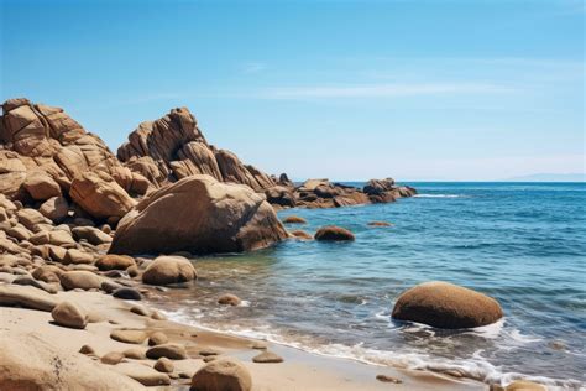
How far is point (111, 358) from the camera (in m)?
6.69
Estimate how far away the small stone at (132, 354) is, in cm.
725.0
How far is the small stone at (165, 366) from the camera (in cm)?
670.7
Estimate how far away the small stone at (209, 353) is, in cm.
784.8
